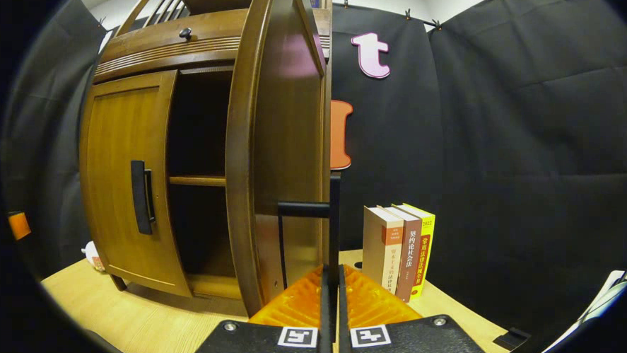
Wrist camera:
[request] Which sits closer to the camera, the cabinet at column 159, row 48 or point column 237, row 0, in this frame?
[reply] the cabinet at column 159, row 48
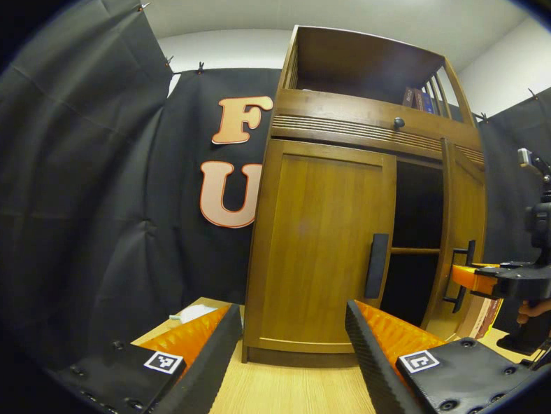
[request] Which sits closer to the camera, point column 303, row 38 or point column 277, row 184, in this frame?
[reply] point column 277, row 184
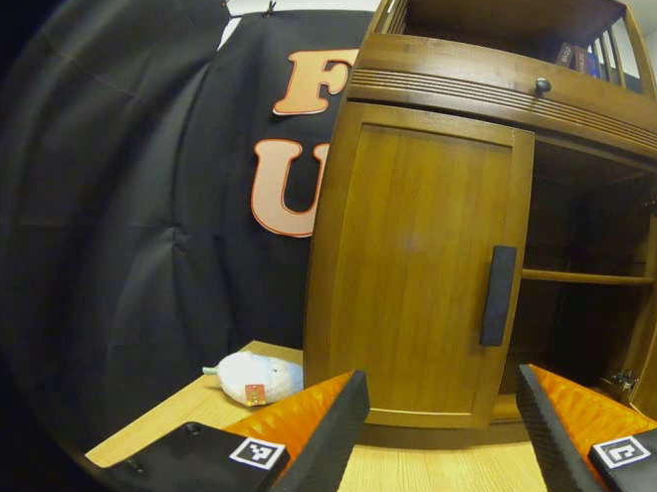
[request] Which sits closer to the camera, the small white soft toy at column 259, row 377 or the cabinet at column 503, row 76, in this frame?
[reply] the cabinet
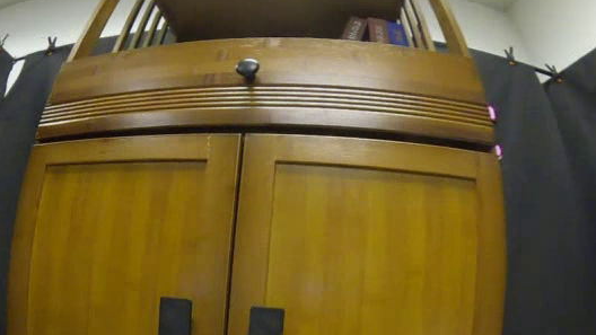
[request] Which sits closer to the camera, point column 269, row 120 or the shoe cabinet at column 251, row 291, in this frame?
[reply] the shoe cabinet at column 251, row 291
